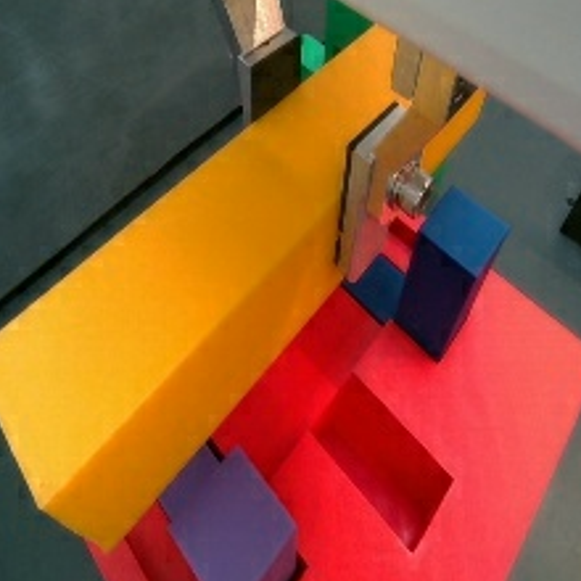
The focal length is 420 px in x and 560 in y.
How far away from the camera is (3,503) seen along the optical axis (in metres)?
0.240

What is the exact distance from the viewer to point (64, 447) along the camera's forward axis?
3.27 inches

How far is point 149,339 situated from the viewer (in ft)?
0.314

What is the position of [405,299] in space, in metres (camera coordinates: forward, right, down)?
(0.216, 0.060, 0.004)

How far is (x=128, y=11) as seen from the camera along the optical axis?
1.112 ft

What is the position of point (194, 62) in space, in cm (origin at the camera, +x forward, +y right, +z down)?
(37.1, -8.7, -15.5)

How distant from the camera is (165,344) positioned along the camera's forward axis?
95 mm

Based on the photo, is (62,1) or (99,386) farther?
(62,1)

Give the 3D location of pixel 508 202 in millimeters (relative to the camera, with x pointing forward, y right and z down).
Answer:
(348, 184, -56)

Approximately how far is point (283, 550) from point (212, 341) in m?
0.065

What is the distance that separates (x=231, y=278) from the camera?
0.343ft

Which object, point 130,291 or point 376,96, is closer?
point 130,291

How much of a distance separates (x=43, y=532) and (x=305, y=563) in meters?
0.157

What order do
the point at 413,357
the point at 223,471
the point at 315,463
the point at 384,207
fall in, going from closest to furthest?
the point at 384,207
the point at 223,471
the point at 315,463
the point at 413,357

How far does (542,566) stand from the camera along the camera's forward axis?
22.4 centimetres

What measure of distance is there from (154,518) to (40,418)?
129 mm

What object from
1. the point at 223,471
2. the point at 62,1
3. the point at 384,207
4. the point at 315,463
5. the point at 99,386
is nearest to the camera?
the point at 99,386

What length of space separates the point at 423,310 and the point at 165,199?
0.141m

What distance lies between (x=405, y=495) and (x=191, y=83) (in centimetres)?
30.7

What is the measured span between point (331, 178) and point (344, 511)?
0.119 meters

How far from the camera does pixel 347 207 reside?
0.386 ft

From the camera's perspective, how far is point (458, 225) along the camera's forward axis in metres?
0.189

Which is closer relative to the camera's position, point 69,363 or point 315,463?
point 69,363
